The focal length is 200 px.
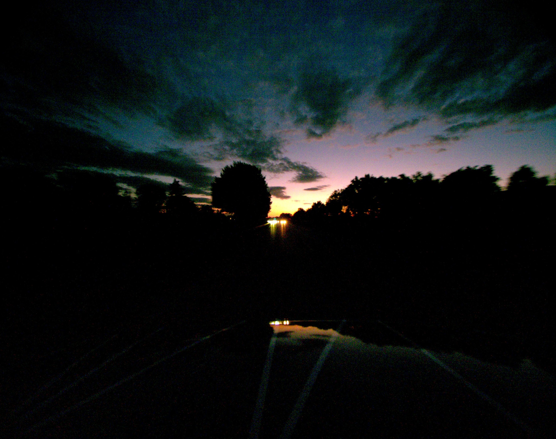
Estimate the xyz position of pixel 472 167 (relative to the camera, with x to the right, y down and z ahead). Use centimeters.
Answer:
(4524, -1268, 4559)

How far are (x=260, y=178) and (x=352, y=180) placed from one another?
27.6m

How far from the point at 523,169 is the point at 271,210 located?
54.2 metres

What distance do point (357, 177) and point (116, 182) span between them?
179 feet

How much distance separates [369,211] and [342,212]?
13984mm

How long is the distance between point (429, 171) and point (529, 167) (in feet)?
37.8

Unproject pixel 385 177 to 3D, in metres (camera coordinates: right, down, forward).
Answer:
(22.24, -9.15, 40.80)

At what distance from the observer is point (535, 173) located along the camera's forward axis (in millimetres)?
25772

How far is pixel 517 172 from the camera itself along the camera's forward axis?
27.0 meters

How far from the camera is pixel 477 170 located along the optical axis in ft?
131

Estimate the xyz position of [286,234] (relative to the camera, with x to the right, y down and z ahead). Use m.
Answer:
(0.76, 1.38, 21.44)

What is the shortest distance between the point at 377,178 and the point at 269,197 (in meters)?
26.3

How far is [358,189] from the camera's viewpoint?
158 ft

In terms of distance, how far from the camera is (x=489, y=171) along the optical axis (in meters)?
37.9

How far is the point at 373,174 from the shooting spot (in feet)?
166

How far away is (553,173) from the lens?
27713mm

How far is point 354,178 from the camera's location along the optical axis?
51.5 m

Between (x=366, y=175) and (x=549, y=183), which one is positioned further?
(x=366, y=175)

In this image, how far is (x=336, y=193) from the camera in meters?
63.7
